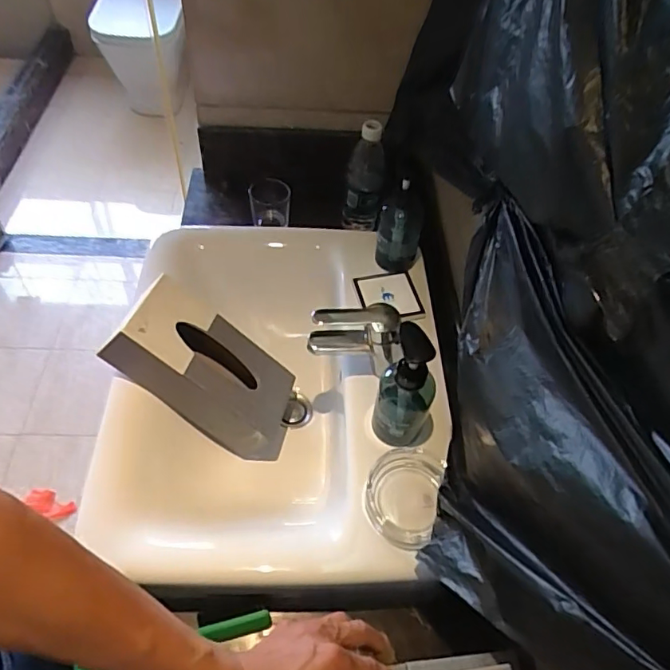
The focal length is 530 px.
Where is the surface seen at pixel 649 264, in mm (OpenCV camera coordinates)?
(172, -38, 291)

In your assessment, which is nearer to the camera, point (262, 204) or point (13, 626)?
point (13, 626)

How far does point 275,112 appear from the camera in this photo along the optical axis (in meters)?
1.017

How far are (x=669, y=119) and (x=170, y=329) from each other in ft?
1.859

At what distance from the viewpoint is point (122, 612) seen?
36.3 cm

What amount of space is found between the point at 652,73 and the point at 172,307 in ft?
1.837

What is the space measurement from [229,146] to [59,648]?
923 millimetres

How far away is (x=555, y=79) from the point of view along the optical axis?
0.361m

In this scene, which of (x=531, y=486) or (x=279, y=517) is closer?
(x=531, y=486)

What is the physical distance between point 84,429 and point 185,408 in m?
0.964

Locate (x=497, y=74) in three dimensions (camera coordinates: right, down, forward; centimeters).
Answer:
(14.0, -22.5, 46.0)

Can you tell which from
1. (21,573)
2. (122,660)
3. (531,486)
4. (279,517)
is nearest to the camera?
(21,573)

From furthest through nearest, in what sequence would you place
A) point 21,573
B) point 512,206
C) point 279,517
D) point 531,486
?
point 279,517, point 512,206, point 531,486, point 21,573

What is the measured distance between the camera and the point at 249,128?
1.030m

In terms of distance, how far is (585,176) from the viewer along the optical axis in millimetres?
333

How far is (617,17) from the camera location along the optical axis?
30.7 cm

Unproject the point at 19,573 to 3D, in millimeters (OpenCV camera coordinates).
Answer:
(-193, 146, 326)

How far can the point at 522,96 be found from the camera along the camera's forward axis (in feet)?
1.342

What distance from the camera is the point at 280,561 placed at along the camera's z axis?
58.7 cm

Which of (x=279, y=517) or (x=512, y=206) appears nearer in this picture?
(x=512, y=206)

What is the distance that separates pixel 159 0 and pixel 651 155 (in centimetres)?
177.4

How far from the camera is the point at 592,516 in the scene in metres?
0.355

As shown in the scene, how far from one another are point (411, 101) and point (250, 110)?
1.161ft
